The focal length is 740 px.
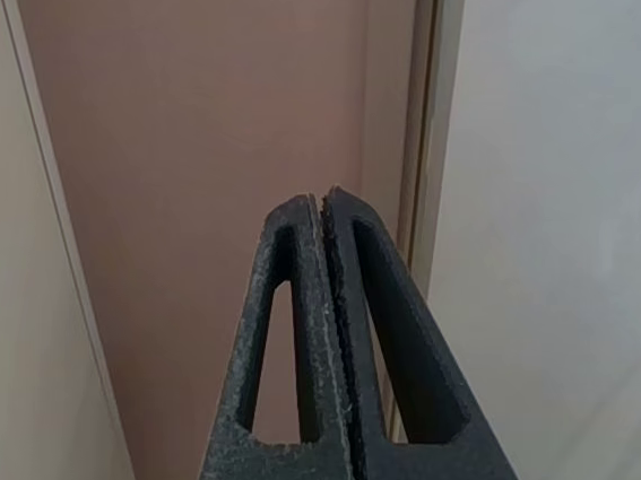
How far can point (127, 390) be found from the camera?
0.799 meters

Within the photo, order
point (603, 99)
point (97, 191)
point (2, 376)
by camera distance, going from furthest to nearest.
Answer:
point (97, 191), point (603, 99), point (2, 376)

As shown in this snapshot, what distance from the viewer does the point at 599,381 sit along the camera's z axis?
0.718 m

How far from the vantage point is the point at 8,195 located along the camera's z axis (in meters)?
0.436

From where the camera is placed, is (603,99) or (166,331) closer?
(603,99)

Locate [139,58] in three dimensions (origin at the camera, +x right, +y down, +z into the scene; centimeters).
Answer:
(-14.6, -14.6, 58.2)

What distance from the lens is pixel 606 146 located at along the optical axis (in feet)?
1.839

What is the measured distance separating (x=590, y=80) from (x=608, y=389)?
0.331 metres

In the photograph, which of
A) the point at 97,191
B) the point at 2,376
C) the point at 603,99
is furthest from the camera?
the point at 97,191

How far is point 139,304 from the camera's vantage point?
0.726 meters

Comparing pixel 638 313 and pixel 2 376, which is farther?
pixel 638 313

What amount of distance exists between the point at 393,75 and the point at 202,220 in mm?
216

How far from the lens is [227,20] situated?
22.30 inches

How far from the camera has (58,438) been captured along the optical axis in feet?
1.674

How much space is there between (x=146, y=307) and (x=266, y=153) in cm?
21.5

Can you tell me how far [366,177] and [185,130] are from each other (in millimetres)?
159

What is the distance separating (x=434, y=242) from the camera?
23.72 inches

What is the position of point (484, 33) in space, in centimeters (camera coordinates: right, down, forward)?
(10.7, -13.8, 50.4)

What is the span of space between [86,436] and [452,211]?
0.346 meters

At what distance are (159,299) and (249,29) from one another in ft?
0.947

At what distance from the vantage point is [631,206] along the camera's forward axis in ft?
1.949

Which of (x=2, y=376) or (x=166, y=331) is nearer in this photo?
(x=2, y=376)

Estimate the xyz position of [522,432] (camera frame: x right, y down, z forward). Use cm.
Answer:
(19.9, 19.2, 75.4)
